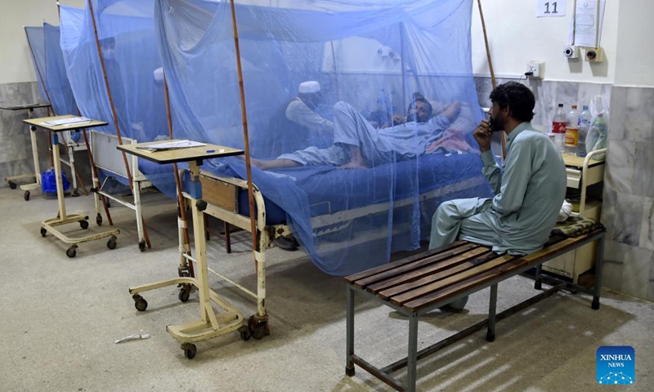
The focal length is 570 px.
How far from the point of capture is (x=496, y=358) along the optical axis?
2678mm

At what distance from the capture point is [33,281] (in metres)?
3.71

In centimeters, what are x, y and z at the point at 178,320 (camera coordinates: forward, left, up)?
(313, 81, -68)

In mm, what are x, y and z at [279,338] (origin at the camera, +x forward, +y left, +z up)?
(2906, 244, -727)

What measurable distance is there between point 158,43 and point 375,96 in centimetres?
127

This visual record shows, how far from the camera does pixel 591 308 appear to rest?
317 centimetres

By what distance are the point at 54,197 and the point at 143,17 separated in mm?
2773

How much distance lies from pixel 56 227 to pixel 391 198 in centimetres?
312

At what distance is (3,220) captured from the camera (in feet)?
16.7

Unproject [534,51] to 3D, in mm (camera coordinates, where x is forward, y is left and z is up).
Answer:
(3889, -1414, 990)

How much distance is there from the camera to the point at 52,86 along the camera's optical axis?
19.3 feet

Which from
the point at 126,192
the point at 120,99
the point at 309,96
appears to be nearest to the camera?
the point at 309,96

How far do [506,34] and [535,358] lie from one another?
2346 mm

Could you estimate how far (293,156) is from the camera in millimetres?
3061

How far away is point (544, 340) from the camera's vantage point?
2838 mm

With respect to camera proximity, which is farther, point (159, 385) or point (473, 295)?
point (473, 295)

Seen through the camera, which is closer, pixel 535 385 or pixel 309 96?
pixel 535 385

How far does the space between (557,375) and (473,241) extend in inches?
29.9

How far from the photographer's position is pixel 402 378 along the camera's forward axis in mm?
2525

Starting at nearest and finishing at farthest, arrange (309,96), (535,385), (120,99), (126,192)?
1. (535,385)
2. (309,96)
3. (120,99)
4. (126,192)

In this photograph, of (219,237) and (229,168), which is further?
(219,237)

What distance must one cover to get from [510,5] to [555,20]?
1.20 feet

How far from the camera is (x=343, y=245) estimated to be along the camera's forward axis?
10.3ft
